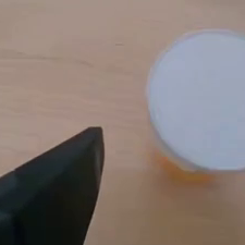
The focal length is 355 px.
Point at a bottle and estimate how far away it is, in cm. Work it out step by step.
Location: (221, 100)
Endpoints: (205, 31), (236, 171)
Span in the image = √((236 − 205)² + (171 − 31)²) = 143 px
Actual span ≈ 4.7 cm
Distance = focal length × actual span / span in the image = 355 × 4.7 / 143 = 11.7 cm
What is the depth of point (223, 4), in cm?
19.5
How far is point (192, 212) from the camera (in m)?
0.155
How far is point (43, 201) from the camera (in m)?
0.068
